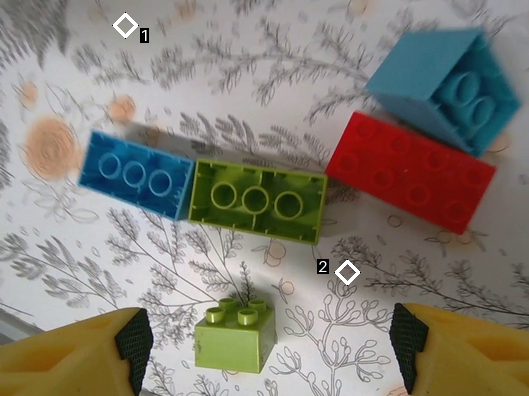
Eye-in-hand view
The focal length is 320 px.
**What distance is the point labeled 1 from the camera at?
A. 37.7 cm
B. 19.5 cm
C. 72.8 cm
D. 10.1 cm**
B

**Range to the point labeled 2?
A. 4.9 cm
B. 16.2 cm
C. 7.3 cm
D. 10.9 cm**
B

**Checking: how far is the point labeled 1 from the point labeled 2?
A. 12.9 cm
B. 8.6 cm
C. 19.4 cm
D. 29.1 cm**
C

